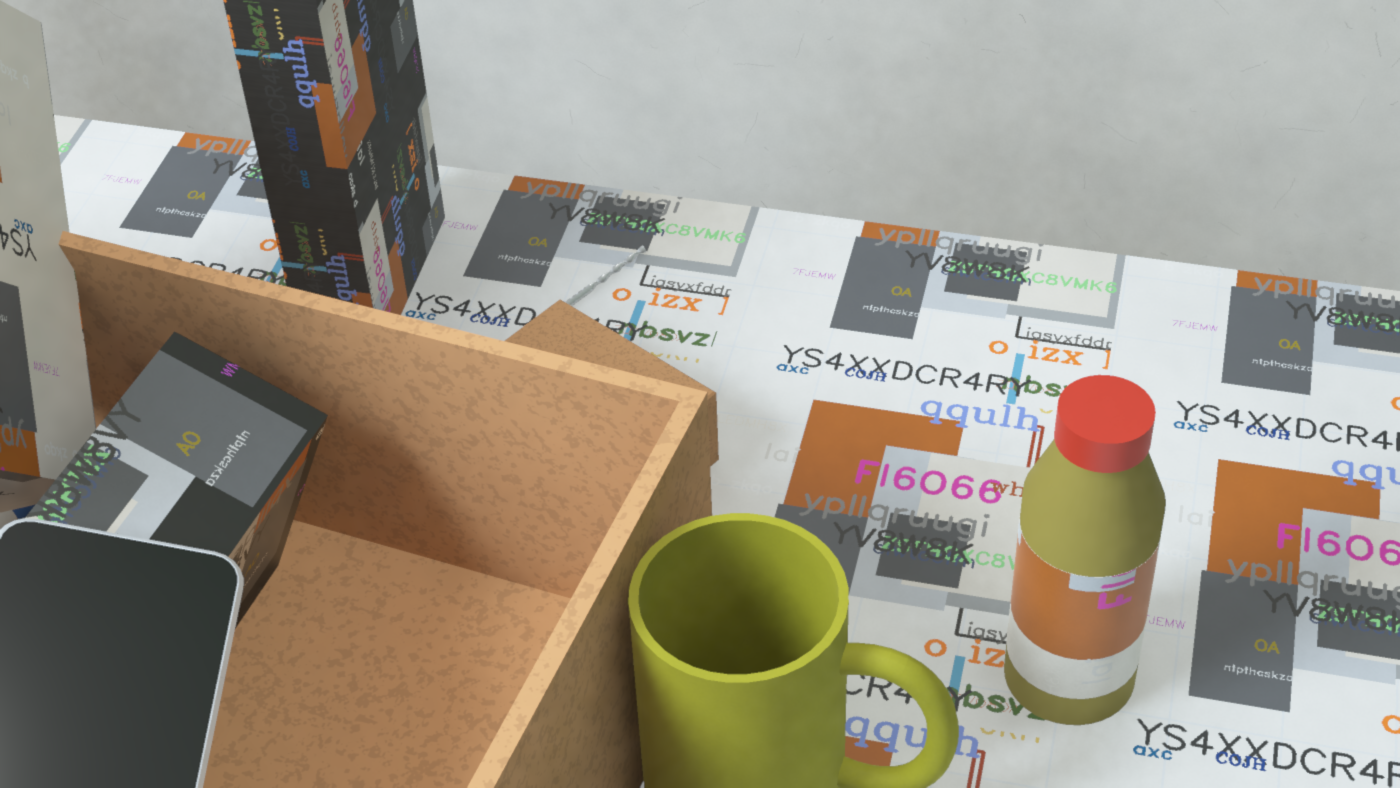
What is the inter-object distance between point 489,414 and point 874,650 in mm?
162

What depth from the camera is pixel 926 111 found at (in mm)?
1225

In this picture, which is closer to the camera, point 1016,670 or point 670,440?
point 670,440

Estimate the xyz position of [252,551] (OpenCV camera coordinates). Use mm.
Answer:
(-150, 53, 734)

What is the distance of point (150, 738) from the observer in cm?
63.7

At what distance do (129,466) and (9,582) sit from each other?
63 millimetres

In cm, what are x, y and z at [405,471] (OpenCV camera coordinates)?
(-10.5, 2.8, 78.0)

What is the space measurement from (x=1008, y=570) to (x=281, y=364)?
0.272m

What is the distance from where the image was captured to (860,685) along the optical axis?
767mm

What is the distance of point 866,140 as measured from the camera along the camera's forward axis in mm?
1249

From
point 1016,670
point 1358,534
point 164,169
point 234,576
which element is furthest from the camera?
point 164,169

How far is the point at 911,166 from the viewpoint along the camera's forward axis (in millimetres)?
1255

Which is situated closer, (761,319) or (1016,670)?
(1016,670)

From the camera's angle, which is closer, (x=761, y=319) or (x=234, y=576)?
(x=234, y=576)

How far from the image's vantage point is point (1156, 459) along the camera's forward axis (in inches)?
33.05

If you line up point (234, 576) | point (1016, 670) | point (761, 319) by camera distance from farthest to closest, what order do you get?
point (761, 319) → point (1016, 670) → point (234, 576)

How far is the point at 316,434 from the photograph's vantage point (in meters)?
0.735

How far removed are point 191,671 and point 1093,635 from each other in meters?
0.288

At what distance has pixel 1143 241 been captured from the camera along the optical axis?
125.3 cm

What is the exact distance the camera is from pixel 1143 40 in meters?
1.159

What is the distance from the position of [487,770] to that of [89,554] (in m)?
0.151

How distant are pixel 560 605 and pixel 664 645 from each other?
0.094 m

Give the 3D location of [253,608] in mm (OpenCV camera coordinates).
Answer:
(-162, 78, 797)
